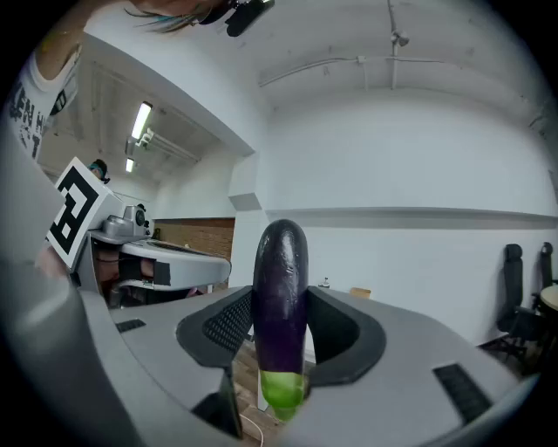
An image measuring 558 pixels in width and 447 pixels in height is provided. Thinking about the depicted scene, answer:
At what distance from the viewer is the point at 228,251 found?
2053 millimetres

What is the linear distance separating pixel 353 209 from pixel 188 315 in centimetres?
134.8

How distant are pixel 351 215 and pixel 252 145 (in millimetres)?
1444

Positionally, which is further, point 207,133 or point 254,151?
point 207,133

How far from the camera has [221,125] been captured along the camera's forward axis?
1.166 m

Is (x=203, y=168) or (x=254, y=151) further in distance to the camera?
(x=203, y=168)

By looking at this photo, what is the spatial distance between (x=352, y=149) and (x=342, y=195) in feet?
1.780

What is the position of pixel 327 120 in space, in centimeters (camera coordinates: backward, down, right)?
(-137.8, -128.6, 59.5)

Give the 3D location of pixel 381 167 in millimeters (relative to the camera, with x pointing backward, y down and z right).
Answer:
(-1012, -520, 954)

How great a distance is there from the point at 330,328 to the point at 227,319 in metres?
0.067

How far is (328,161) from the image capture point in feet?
4.205

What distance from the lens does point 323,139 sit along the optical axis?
53.26 inches

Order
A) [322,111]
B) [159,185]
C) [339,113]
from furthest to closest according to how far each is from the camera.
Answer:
[159,185] → [322,111] → [339,113]

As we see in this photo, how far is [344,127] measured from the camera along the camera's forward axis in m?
1.253

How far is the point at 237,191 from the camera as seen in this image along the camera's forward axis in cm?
157.0

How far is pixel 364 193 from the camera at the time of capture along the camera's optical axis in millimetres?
1056

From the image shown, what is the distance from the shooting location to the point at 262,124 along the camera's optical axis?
5.566 feet

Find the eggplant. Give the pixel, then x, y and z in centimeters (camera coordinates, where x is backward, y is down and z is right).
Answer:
[282, 280], at (-9.6, 4.5, 0.1)
